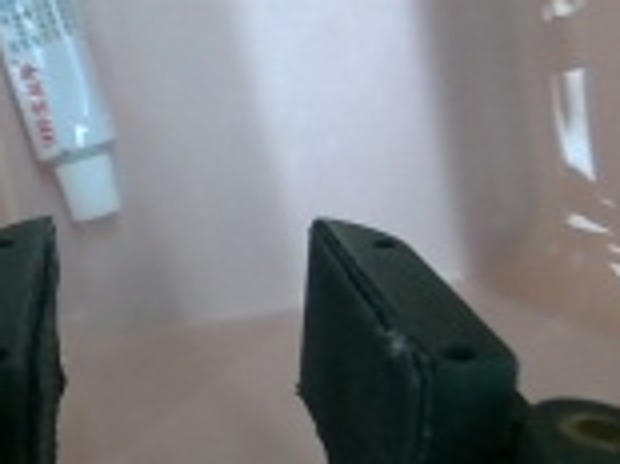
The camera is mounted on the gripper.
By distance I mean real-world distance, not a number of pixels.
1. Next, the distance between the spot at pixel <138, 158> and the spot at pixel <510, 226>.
~101 millimetres
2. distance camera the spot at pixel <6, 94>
~225 millimetres
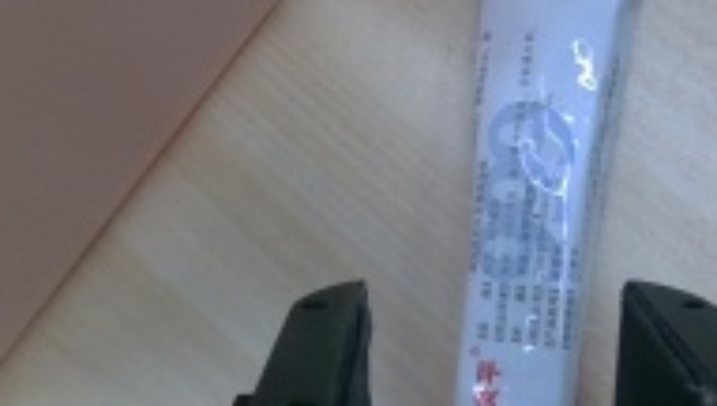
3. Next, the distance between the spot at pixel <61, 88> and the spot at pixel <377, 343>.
~72 millimetres
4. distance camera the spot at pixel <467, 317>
~141 millimetres
